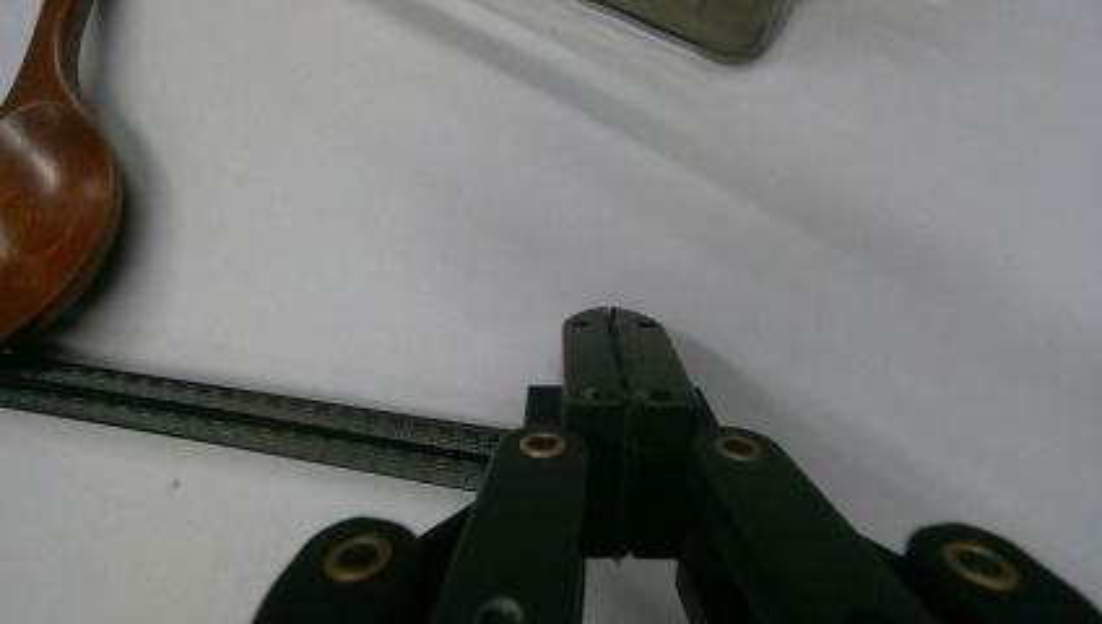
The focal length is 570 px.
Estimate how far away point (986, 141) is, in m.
0.127
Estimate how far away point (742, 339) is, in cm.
11.3
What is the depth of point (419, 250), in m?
0.123
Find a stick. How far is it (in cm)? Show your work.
Location: (235, 414)
Edges: (243, 448), (253, 391)
Apparent size = √((253 - 243)² + (448 - 391)²) = 58 px
True size ≈ 1.1 cm
Depth = focal length · true size / apparent size = 570 · 1.1 / 58 = 10.8 cm
